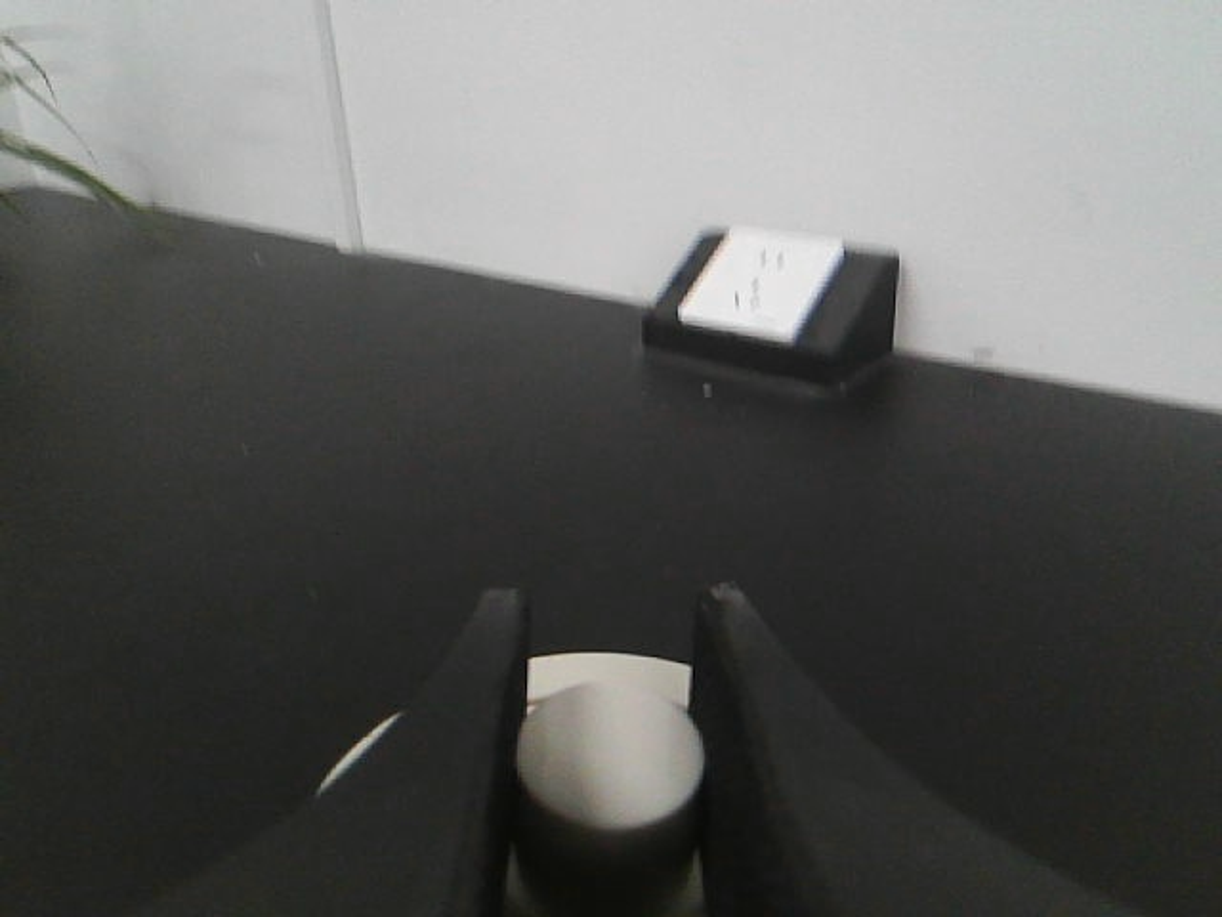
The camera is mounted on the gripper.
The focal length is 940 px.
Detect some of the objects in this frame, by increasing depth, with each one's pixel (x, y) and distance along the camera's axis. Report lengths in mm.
1. black box: [848, 329], 578 mm
2. green plant: [20, 71], 1244 mm

